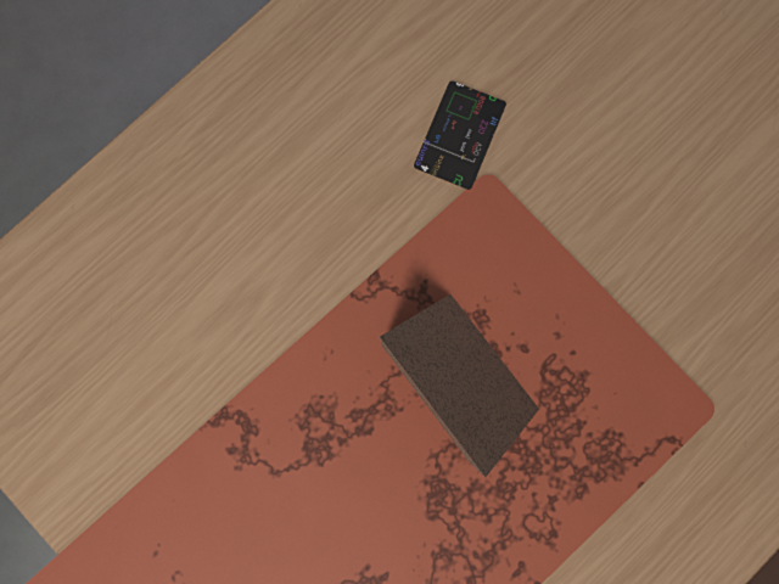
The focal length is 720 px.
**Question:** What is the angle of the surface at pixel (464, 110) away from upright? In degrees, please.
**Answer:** approx. 90°

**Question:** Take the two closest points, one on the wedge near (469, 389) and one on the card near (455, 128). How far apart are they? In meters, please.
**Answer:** approx. 0.09 m

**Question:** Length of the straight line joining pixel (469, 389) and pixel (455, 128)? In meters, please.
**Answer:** approx. 0.23 m

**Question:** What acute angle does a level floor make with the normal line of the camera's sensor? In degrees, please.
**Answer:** approx. 82°

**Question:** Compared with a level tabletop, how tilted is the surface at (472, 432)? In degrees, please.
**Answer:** approx. 54°

